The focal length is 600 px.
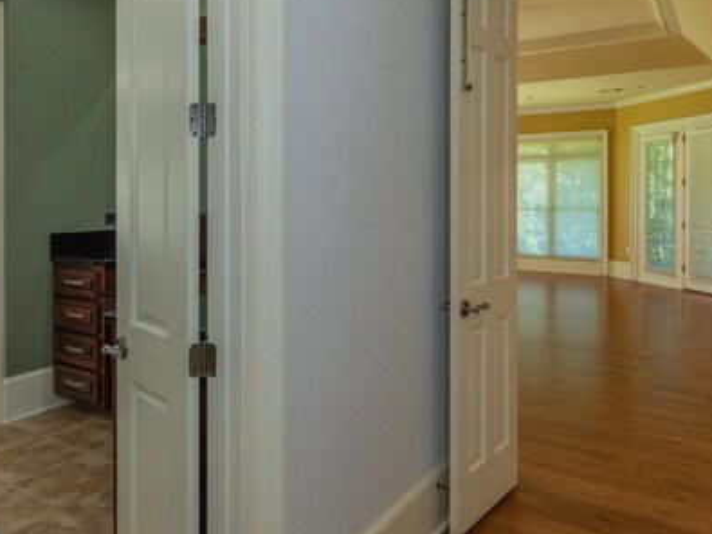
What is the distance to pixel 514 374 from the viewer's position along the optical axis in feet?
9.53

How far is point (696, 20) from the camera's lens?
5327mm

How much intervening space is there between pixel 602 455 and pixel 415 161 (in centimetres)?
199

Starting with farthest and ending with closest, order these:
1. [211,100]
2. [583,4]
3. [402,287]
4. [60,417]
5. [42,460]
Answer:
[583,4] > [60,417] > [42,460] > [402,287] > [211,100]

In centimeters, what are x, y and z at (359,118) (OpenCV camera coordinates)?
(1, -47, 187)

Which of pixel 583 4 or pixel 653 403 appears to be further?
pixel 583 4

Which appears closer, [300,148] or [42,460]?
[300,148]

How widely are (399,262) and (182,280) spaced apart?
91 cm

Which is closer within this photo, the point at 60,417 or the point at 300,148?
the point at 300,148

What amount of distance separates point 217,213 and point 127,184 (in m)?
0.41

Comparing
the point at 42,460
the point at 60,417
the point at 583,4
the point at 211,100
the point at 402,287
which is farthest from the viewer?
the point at 583,4

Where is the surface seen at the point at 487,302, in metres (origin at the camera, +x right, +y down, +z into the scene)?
(0.54, 0.14, 2.57)

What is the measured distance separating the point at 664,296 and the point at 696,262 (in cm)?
87

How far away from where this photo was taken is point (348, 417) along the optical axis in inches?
75.2

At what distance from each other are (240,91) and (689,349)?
5.30m

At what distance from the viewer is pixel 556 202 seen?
10842 mm

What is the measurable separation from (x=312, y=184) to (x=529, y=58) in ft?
18.1

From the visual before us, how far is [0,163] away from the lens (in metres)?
3.33

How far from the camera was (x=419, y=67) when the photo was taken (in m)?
2.24

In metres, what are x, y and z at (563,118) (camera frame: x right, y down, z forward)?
(3.56, -2.59, 10.47)

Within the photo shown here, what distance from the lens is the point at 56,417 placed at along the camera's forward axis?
3.59 metres

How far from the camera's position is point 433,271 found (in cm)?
245

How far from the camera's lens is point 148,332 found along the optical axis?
162cm
